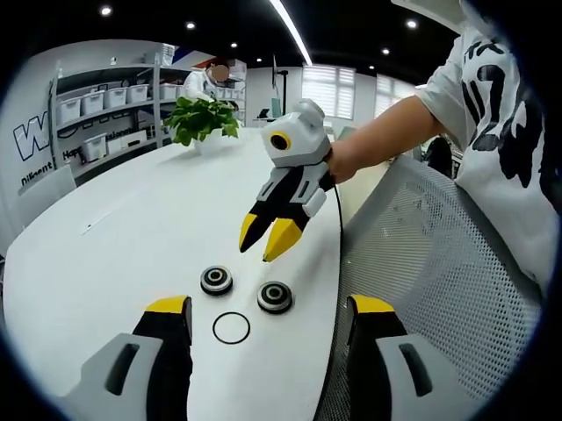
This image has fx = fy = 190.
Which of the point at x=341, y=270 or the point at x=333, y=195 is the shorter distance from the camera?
The point at x=341, y=270.
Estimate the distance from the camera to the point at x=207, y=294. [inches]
8.6 inches.
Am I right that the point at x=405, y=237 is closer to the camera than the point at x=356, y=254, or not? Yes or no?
Yes.
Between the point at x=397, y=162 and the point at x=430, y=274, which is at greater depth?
The point at x=397, y=162.
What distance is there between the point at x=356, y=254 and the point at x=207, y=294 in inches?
9.8 inches.
